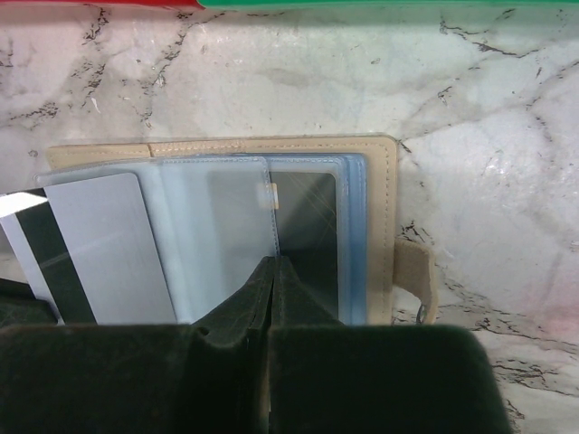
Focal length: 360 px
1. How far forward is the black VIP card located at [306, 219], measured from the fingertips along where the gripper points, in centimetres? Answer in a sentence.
That'd be 0.8 centimetres.
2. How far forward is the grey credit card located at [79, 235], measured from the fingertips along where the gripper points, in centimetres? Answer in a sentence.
That'd be 1.1 centimetres.
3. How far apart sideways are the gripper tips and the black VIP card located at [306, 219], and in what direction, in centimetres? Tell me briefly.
Just about 1.2 centimetres right.
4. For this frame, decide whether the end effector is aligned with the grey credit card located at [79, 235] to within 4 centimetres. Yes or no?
no
